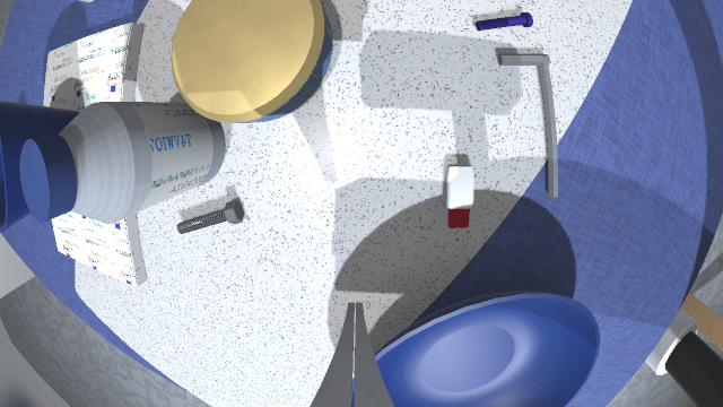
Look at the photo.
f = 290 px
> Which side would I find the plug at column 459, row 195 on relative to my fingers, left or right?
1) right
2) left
1) right
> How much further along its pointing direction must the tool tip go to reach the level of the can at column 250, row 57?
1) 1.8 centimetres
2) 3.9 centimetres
1) 1.8 centimetres
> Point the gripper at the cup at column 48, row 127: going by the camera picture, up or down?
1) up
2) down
1) up
